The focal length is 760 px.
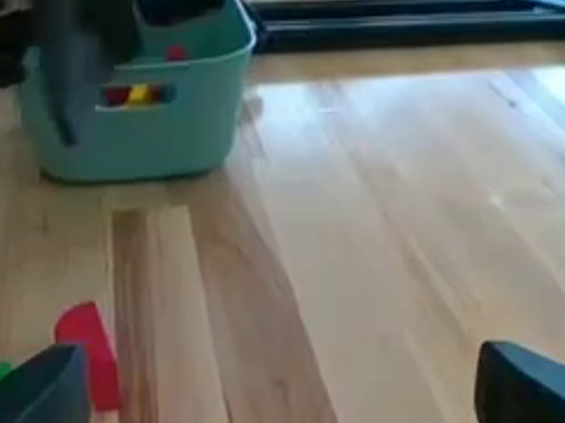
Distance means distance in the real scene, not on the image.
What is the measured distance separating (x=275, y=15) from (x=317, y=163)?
0.777 feet

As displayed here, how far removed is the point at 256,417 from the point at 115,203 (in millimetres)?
180

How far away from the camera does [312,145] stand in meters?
0.508

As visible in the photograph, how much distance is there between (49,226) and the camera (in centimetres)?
41.3

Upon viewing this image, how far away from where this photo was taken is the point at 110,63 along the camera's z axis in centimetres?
26.5

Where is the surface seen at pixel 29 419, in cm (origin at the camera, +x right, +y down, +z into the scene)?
(-2.7, 2.2, 7.9)

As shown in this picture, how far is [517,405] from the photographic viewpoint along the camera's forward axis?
0.314 feet

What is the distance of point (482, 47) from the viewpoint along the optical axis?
674mm

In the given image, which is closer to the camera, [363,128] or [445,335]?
[445,335]

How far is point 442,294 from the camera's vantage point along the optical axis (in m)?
0.385

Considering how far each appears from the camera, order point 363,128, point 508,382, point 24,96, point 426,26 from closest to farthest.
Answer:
point 508,382 < point 24,96 < point 363,128 < point 426,26

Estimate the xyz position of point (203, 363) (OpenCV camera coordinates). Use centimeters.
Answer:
(-3.5, 6.8, 33.2)

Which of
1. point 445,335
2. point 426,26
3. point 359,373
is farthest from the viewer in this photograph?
point 426,26

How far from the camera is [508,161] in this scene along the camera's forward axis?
0.503 m

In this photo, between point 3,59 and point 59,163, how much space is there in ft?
0.572

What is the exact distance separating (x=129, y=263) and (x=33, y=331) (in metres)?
0.066

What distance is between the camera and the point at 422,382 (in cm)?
33.2

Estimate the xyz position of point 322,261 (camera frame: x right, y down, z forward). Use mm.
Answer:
(20, 27, 401)

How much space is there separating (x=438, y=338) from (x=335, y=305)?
5.0 centimetres

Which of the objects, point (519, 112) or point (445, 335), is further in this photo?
point (519, 112)

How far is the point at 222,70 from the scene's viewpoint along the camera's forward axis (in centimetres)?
42.4

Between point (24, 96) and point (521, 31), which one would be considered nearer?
point (24, 96)

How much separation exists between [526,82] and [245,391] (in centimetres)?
40.0
